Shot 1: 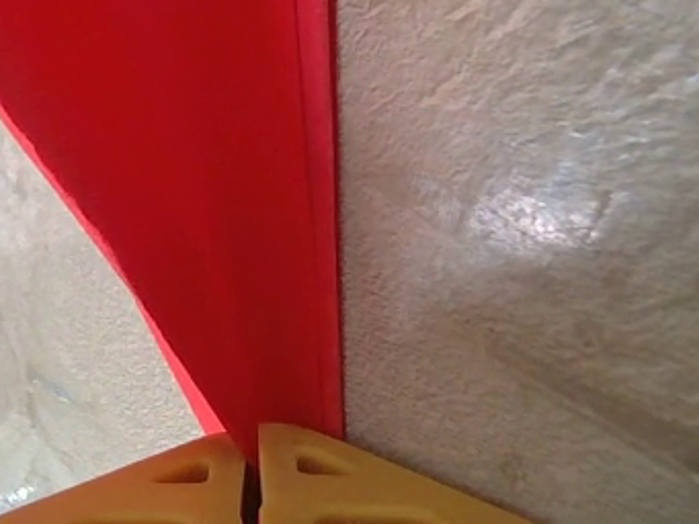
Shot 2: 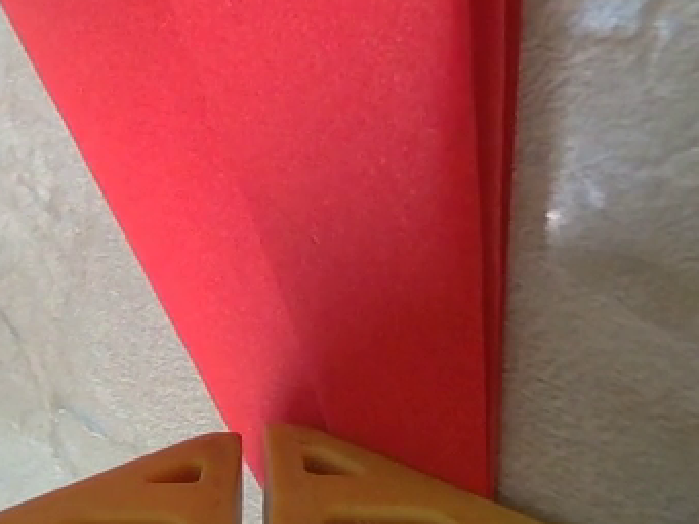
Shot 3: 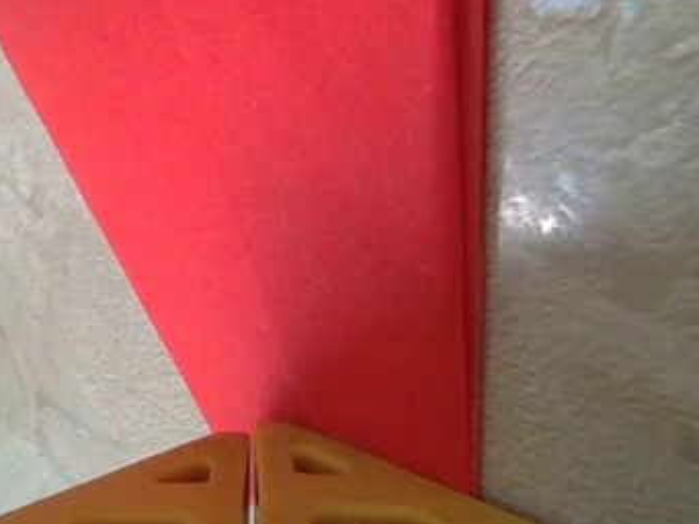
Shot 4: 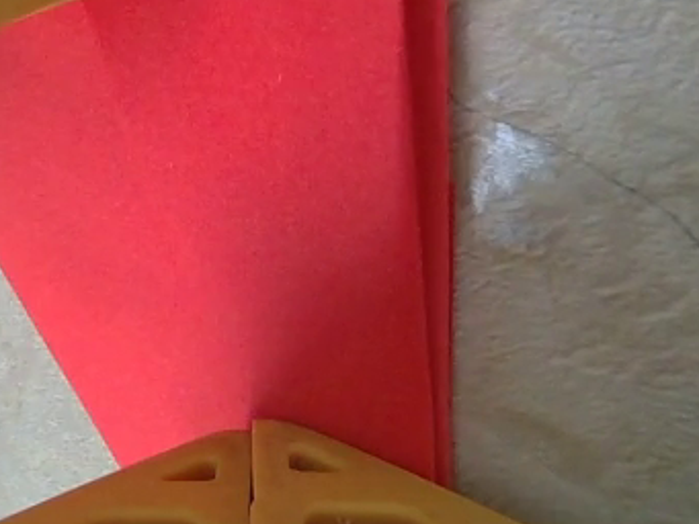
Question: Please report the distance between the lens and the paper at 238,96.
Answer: Approx. 7.9 cm

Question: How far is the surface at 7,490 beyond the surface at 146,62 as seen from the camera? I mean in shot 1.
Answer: Approx. 12.5 cm

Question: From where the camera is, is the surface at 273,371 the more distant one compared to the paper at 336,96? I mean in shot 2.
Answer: Yes

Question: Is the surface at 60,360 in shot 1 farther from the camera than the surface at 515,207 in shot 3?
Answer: Yes

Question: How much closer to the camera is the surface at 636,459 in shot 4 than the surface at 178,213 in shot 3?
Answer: 2.4 cm

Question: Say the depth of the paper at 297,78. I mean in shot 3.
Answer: Approx. 7.3 cm

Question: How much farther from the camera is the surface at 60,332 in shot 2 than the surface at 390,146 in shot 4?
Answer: 6.8 cm

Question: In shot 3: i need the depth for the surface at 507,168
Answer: Approx. 6.3 cm

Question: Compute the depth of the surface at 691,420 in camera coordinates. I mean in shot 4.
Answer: Approx. 6.7 cm

